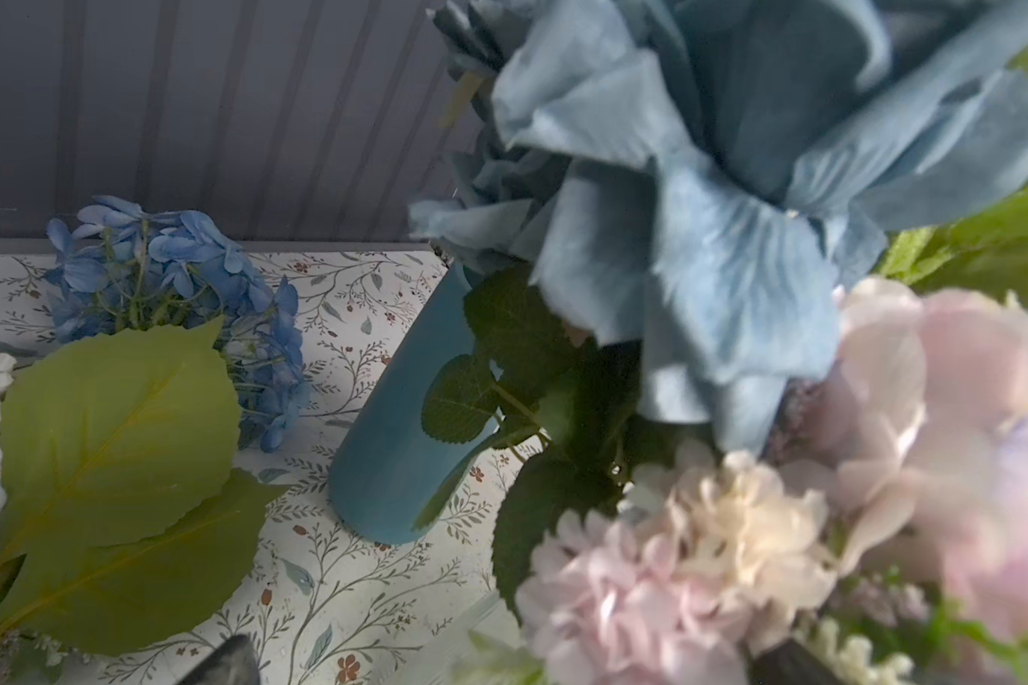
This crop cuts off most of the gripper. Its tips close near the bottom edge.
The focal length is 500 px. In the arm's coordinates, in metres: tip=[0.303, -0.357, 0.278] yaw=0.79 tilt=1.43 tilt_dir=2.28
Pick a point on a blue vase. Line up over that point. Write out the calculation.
Blue vase: at (391, 467)
Where the gripper would land: below the picture
Error right in the picture ≈ 0.015 m
Error up in the picture ≈ 0.201 m
Picture right, in the arm's axes = (cos(yaw), sin(yaw)) = (cos(0.79), sin(0.79)) = (0.704, 0.710)
Picture up, in the arm's axes = (-sin(yaw), cos(yaw)) = (-0.710, 0.704)
Move = error right × picture right + error up × picture up = 0.015 × (0.704, 0.710) + 0.201 × (-0.710, 0.704) = (-0.132, 0.152) m
Target = tip + move = (0.303, -0.357) + (-0.132, 0.152) = (0.171, -0.205) m
Length of the move = √((-0.132)² + 0.152²) = 0.201 m
Lined up already (within 0.02 m)? 0.201 ≥ 0.02, so no
